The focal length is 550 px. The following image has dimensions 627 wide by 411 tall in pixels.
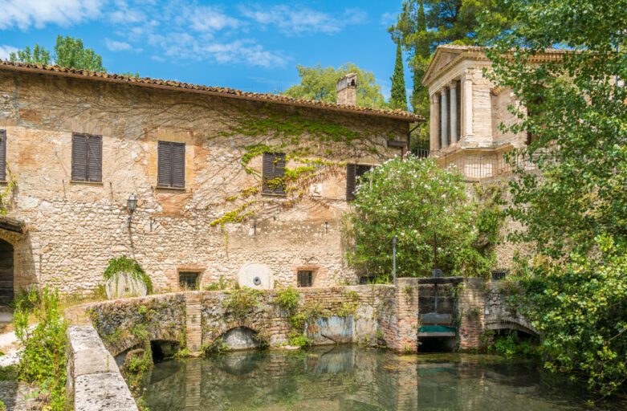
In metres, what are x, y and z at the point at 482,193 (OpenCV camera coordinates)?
(6.18, -0.46, 20.16)

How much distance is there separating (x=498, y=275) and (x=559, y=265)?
26.8 ft

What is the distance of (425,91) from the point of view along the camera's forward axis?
32688 mm

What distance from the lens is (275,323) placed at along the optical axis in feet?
46.2

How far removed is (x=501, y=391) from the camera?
1094 centimetres

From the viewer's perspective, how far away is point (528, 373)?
40.4 feet

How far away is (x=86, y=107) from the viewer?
1491 cm

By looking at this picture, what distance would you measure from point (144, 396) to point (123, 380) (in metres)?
5.27

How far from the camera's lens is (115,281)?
1447cm

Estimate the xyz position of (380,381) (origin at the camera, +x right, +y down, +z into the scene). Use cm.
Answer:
(141, 372, 1160)

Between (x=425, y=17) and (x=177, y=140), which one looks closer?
(x=177, y=140)

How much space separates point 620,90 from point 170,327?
10339 millimetres

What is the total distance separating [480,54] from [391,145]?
29.8 feet

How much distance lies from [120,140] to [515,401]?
11.8 meters

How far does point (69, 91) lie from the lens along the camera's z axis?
14.7m

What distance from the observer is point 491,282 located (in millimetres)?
14383

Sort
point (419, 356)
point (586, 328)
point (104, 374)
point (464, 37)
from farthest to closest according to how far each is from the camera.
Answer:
point (464, 37) → point (419, 356) → point (586, 328) → point (104, 374)

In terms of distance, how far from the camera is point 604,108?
32.8 feet

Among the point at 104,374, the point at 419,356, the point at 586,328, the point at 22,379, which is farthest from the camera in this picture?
the point at 419,356

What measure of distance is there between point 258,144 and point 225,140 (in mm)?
1084

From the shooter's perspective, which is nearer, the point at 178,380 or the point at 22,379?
the point at 22,379

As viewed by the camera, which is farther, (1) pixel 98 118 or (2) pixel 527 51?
(1) pixel 98 118

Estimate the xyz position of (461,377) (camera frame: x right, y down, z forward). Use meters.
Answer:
(3.20, 3.73, 11.91)
